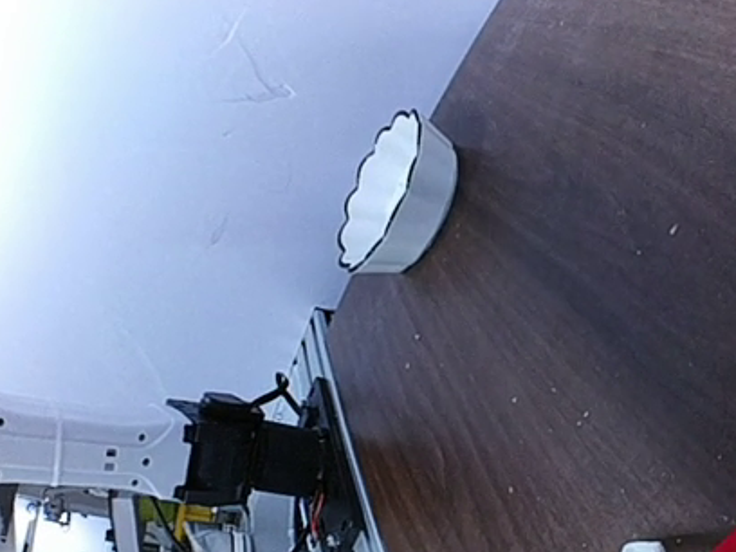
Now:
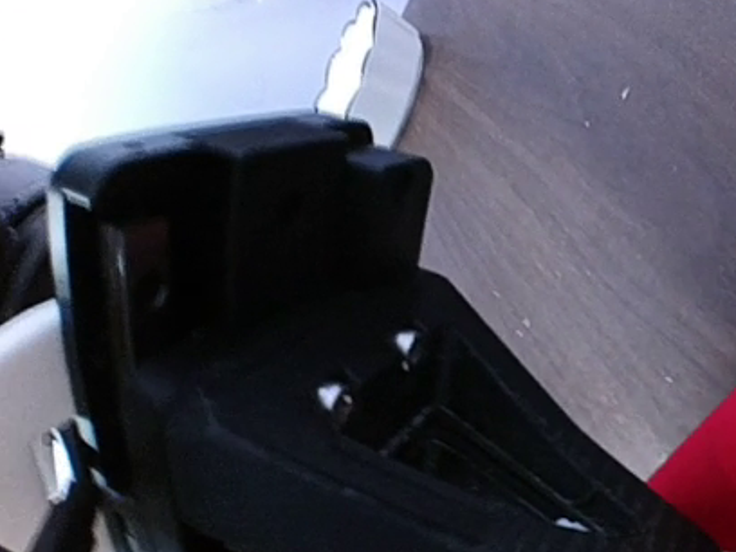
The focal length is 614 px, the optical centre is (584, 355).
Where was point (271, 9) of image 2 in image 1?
[303, 105]
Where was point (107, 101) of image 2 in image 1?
[137, 175]
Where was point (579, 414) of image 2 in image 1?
[640, 486]
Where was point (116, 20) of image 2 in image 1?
[154, 97]
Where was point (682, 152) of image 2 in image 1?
[726, 283]
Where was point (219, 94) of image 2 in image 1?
[246, 181]
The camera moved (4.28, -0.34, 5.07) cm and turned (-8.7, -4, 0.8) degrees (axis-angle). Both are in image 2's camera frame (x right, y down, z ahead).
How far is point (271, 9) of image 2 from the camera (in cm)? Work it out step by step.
In image 1: (303, 105)
Lens distortion: too large to triangulate
Depth by eye ≈ 44.8 cm
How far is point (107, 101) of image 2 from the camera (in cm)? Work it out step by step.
In image 1: (137, 175)
Lens distortion: too large to triangulate
Depth by eye ≈ 43.2 cm
